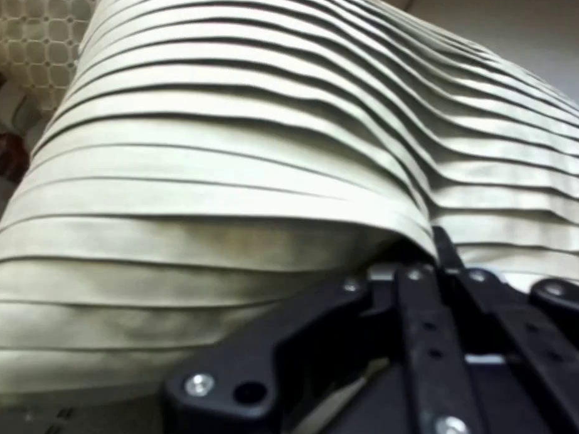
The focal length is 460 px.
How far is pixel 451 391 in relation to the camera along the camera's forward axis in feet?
0.242

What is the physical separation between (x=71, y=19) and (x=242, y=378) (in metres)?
0.963

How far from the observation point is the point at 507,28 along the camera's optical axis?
21.70 inches

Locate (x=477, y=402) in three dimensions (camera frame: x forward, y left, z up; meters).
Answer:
(0.072, -0.030, -0.030)

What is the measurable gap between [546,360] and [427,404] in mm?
30

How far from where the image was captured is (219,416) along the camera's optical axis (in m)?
0.083

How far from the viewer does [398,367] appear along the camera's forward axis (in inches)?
3.66

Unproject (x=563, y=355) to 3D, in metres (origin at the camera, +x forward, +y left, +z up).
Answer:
(0.085, -0.053, -0.027)

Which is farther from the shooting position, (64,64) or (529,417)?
(64,64)

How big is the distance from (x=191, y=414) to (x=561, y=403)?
0.062 m

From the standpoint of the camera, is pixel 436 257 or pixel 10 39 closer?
pixel 436 257

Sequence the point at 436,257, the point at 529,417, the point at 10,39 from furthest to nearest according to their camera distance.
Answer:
the point at 10,39
the point at 436,257
the point at 529,417

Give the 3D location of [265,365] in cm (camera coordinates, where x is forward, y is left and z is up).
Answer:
(9.2, 0.5, -2.9)

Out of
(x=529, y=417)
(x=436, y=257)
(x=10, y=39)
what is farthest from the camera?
(x=10, y=39)

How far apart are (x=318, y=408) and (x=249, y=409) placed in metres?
0.031

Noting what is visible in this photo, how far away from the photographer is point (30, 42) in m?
0.900

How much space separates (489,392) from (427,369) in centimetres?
1.4

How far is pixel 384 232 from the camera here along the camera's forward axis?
13.4 centimetres

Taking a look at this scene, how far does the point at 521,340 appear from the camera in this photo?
0.293ft

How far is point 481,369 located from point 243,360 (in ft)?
0.158

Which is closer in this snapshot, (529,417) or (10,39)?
(529,417)

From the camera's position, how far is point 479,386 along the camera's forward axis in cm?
8.5

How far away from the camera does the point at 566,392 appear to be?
0.239ft
